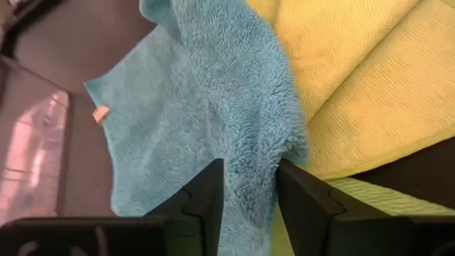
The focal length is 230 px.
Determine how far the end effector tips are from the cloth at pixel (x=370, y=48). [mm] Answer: 126
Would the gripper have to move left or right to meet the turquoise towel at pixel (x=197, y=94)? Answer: left
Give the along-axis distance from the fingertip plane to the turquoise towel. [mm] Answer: 126
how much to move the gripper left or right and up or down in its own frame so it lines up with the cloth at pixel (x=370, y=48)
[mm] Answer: 88 right, then 55 up
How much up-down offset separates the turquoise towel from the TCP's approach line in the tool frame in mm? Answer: 11 up
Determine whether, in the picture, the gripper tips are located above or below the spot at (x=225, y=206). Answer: above
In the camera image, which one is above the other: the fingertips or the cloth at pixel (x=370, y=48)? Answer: the cloth at pixel (x=370, y=48)
